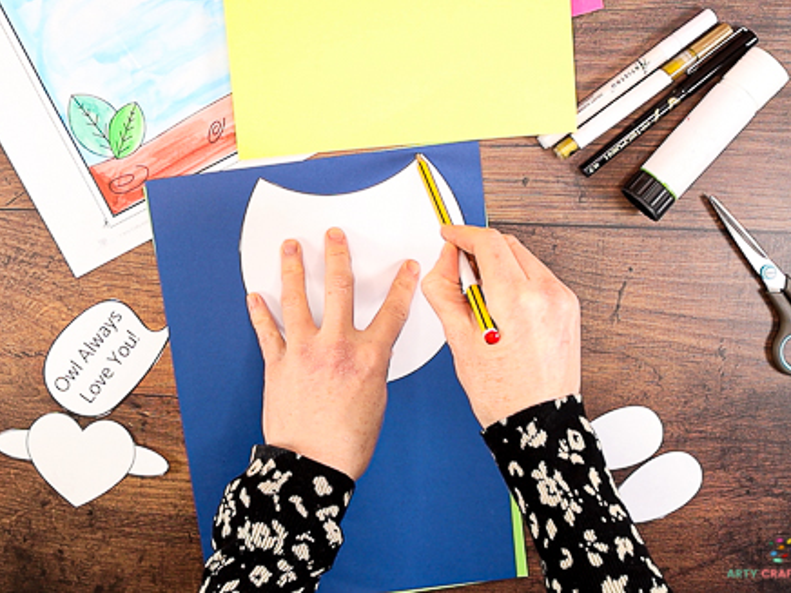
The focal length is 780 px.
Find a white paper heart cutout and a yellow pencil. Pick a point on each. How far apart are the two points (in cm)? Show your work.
White paper heart cutout: at (80, 456), depth ≈ 51.2 cm
Yellow pencil: at (463, 260), depth ≈ 47.3 cm
Gap across the image ≈ 27.4 cm
Depth gap = 51.2 - 47.3 = 3.9 cm
Total distance = sqrt(gap across the image^2 + depth gap^2) = sqrt(27.4^2 + 3.9^2) = 27.7 cm
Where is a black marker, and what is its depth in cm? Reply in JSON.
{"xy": [677, 97], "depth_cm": 49.5}
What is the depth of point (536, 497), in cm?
43.4
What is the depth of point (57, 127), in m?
0.50
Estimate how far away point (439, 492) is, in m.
0.52
